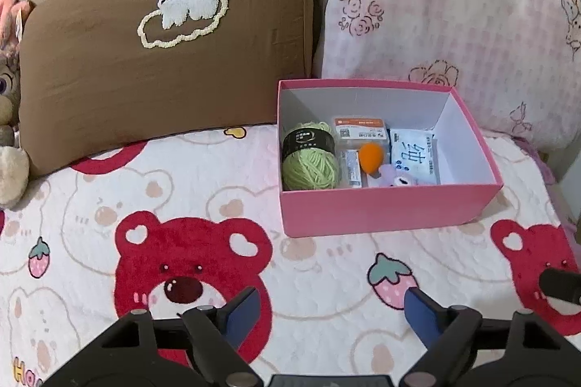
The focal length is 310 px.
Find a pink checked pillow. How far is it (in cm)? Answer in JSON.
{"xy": [521, 47], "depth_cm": 36.7}
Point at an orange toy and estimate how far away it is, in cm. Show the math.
Position in the image: (372, 154)
Opposite edges: (359, 149), (380, 165)
Apparent size = √((380 - 359)² + (165 - 149)²) = 26 px
Actual size ≈ 4.0 cm
Distance from the camera = focal length · actual size / apparent size = 310 · 4.0 / 26 = 47.7 cm
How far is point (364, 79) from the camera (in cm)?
44.9
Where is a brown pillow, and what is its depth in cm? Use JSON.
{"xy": [96, 86], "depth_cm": 32.3}
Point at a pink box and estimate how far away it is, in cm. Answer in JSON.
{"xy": [318, 215], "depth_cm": 37.0}
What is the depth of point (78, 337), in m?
0.306
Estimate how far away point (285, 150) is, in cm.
40.6
